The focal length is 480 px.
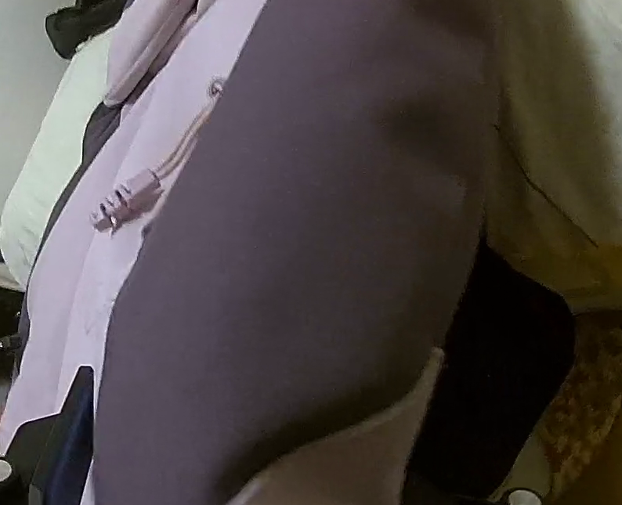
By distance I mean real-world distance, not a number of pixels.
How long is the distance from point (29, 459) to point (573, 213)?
0.22 meters

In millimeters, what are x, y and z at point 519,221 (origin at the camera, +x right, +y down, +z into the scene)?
(107, -15, 229)

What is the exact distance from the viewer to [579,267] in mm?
236

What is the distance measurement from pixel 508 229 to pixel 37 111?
1.24 m

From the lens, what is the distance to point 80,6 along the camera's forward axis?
92.8 cm

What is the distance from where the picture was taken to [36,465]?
0.247 ft

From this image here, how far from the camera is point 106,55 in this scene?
85.9 centimetres

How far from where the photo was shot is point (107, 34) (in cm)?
89.1

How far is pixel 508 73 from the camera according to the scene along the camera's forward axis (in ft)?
0.61

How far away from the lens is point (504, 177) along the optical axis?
21.8cm

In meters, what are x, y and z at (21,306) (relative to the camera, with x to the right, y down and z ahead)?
(-0.343, 0.067, 0.505)

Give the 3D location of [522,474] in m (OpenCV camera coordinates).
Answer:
(0.230, 0.217, 0.426)

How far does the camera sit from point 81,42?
0.94m

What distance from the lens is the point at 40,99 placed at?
1105 mm

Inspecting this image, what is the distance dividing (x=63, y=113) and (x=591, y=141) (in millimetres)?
911

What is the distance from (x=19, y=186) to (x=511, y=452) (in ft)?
2.98
